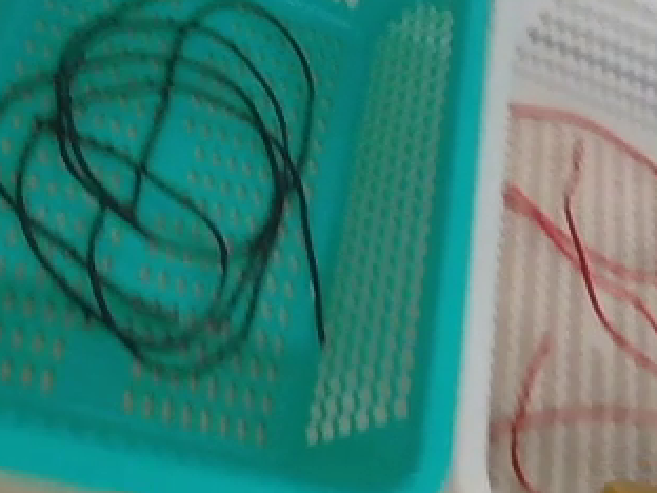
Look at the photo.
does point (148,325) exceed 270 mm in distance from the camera yes
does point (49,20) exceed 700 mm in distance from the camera no
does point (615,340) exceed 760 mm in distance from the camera no
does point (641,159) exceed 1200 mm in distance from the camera no
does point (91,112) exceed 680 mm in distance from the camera no
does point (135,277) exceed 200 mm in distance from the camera yes
